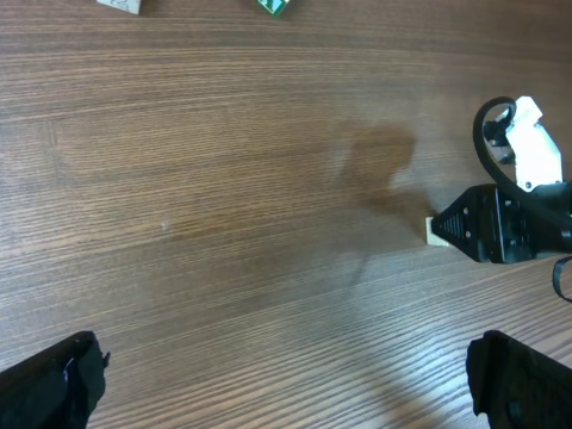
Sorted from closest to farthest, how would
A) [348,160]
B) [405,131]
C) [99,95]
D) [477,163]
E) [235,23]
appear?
[99,95]
[235,23]
[348,160]
[405,131]
[477,163]

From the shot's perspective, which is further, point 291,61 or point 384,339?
point 384,339

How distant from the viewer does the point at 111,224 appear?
29.9 cm

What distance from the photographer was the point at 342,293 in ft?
1.236

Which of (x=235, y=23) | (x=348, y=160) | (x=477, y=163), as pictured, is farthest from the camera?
(x=477, y=163)

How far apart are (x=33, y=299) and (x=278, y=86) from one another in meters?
0.261

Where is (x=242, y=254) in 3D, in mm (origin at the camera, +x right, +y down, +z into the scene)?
(-38, 35, 339)

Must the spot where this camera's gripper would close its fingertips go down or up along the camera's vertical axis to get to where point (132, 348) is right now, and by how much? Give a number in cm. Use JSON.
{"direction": "down", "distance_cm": 7.1}

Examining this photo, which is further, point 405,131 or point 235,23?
point 405,131

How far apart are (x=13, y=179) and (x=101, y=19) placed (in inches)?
5.42

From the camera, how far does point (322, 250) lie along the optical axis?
369mm

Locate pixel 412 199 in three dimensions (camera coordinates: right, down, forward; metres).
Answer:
(0.136, -0.016, 0.412)

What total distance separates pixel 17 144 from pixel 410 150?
0.353 metres

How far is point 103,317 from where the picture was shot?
0.296 metres

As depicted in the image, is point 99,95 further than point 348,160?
No

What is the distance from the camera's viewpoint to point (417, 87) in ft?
1.368

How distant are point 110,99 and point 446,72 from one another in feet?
1.155

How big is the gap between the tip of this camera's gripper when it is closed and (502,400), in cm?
4.9

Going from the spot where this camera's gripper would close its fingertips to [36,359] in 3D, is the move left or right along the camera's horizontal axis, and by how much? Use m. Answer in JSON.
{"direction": "left", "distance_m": 0.050}

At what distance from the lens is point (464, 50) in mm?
444

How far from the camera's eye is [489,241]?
0.315 m

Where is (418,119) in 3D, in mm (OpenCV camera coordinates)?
(145, -103, 417)

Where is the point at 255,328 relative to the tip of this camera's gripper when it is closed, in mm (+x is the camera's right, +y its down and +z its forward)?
(-27, 67, 247)

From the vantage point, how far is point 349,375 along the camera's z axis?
0.379m

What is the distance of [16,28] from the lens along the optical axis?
27.7 centimetres

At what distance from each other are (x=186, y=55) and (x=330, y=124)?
0.472 ft

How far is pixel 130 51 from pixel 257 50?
0.353 feet
